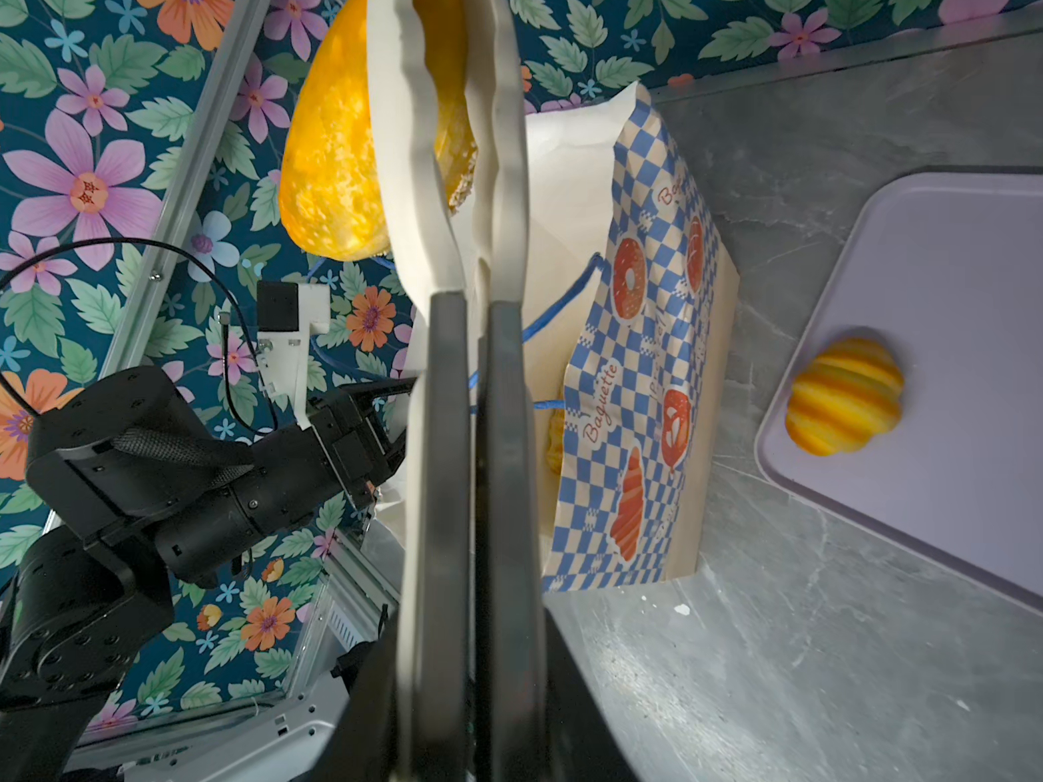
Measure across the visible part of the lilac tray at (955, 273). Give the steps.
Physical size ≈ 28.8 cm
Edge pixels: (916, 174), (916, 553)
Size in pixels = 553 - 174 = 379 px
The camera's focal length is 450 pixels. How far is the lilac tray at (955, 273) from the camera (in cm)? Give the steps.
Distance from the camera = focal length × physical size / size in pixels = 450 × 28.8 / 379 = 34.2 cm
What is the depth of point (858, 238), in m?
0.394
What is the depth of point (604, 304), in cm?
25.7
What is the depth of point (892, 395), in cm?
33.5
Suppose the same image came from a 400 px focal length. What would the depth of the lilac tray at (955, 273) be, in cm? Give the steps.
Distance from the camera = focal length × physical size / size in pixels = 400 × 28.8 / 379 = 30.4 cm
